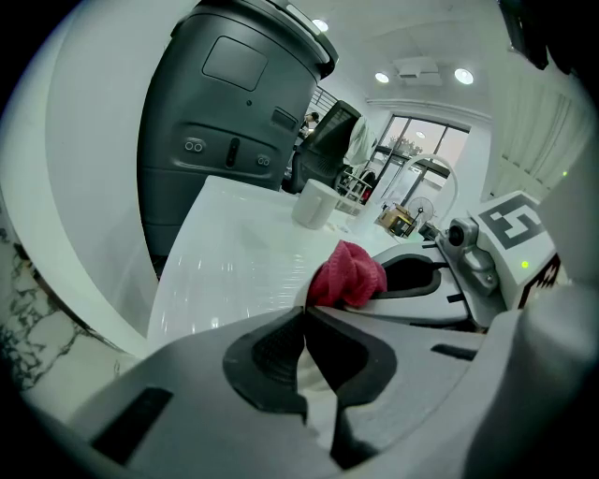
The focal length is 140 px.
Prompt: Which object, pixel column 232, row 298 or pixel column 384, row 157, has more distance to the camera? Answer in JSON.
Response: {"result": "pixel column 384, row 157"}

Prompt: Which object, pixel column 346, row 180 or pixel column 244, row 216, has more distance to the camera? Answer in JSON.
Response: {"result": "pixel column 346, row 180"}

Prompt: Which object, pixel column 409, row 201 or pixel column 217, row 141, has more distance to the camera? Answer in JSON.
Response: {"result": "pixel column 409, row 201"}

Prompt: Less than 2 m from the camera: is that where pixel column 383, row 224 is? Answer in JSON.
Response: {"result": false}

